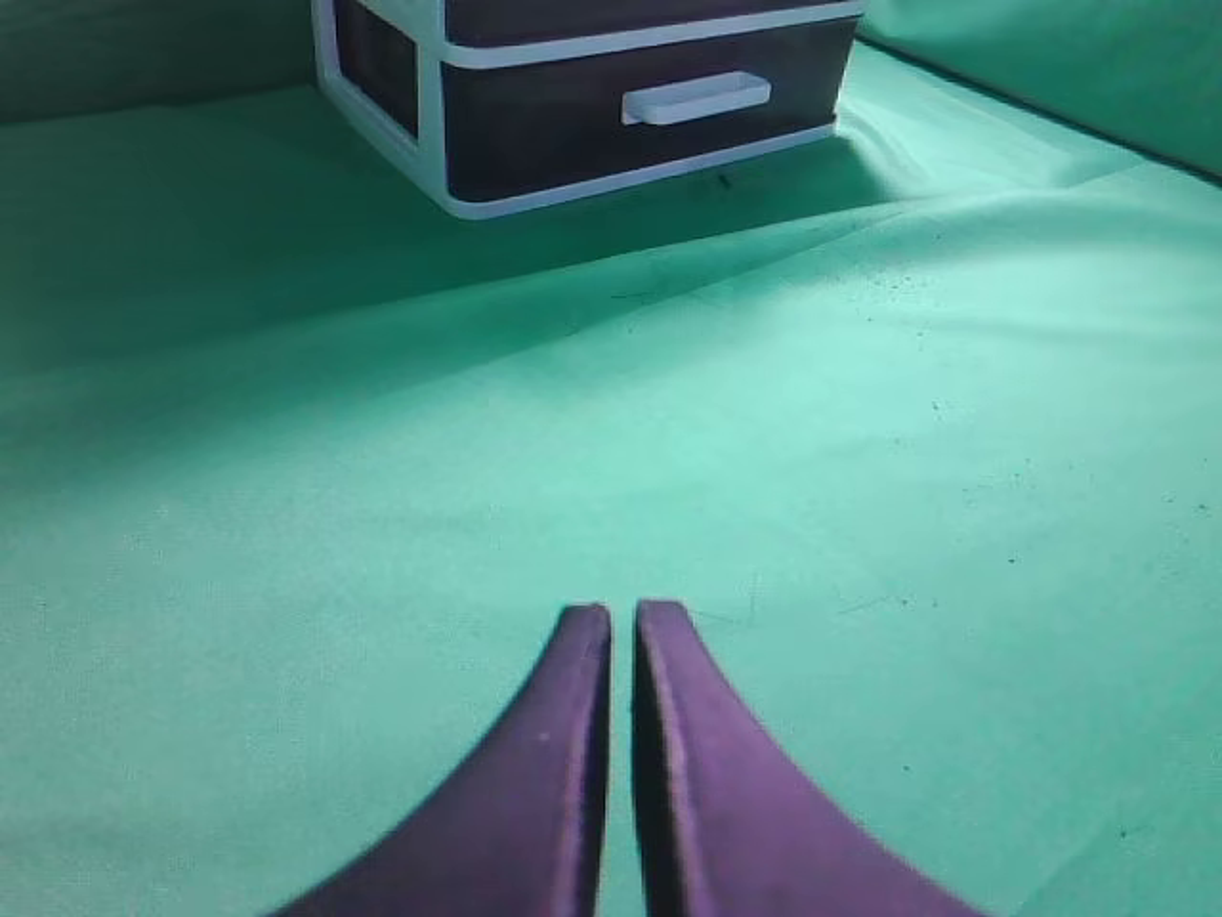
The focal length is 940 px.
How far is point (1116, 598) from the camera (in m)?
0.40
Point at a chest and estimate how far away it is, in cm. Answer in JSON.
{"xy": [573, 94], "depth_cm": 58.3}
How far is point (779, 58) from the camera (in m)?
0.66
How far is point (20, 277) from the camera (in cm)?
49.2
